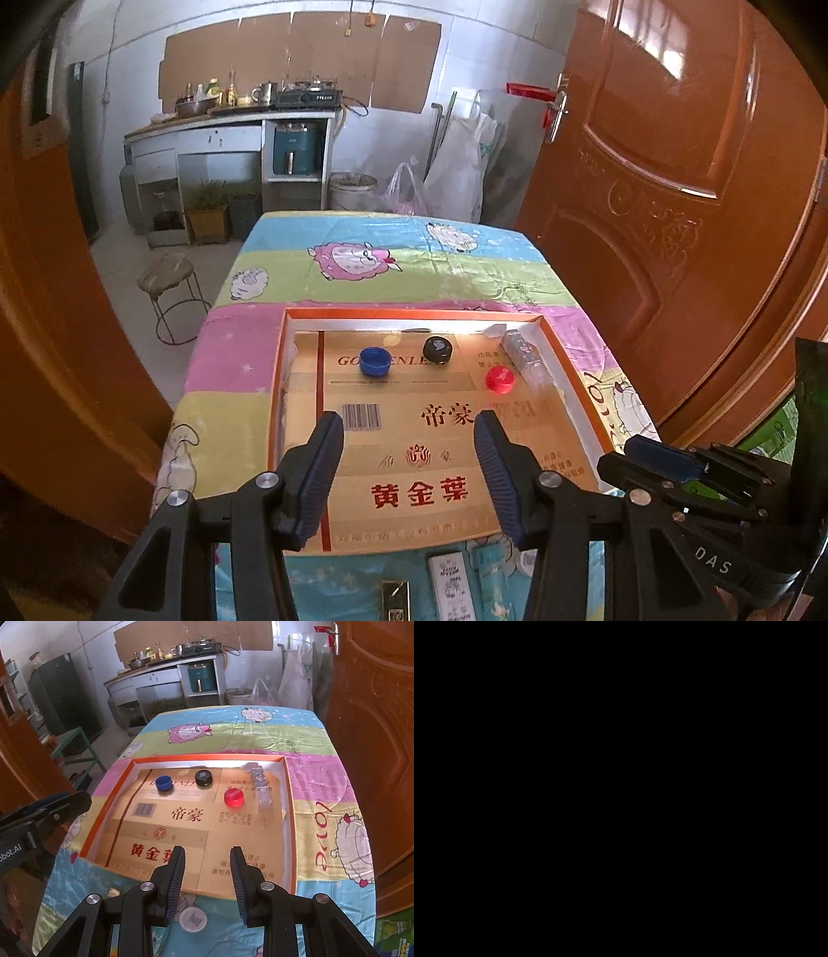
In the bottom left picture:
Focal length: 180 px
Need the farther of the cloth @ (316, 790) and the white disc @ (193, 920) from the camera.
The cloth is further.
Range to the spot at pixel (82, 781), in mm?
Its depth is about 1387 millimetres.
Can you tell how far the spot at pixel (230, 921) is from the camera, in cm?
Depth: 16.4 centimetres.
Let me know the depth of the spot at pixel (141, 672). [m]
1.379 metres or so.
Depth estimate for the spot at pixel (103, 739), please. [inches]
Depth: 87.5 inches.
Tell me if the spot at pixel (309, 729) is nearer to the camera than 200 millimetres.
no
